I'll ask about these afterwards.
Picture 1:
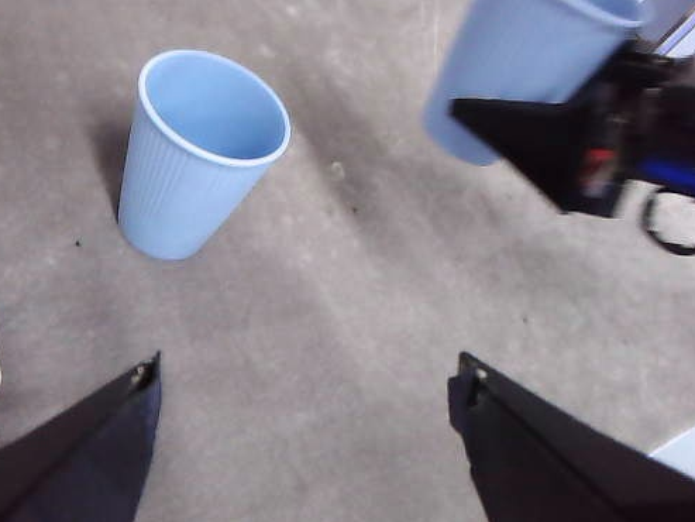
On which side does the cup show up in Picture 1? Left.
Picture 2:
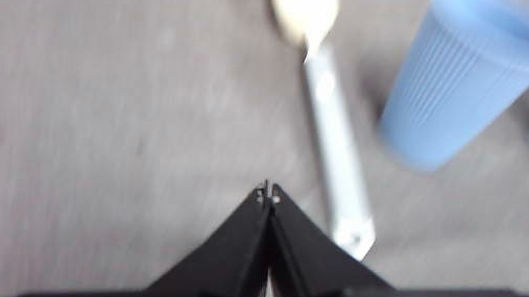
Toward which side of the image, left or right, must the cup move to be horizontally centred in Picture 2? Left.
